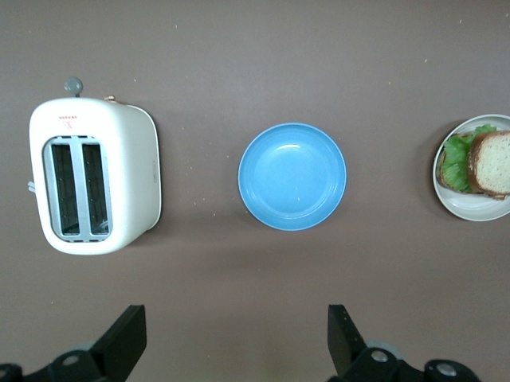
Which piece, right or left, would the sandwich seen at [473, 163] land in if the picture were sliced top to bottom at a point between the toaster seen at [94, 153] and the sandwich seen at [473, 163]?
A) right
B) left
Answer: A
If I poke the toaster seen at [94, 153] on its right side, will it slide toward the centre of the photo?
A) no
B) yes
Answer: A
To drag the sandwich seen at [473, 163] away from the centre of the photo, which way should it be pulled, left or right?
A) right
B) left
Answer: A
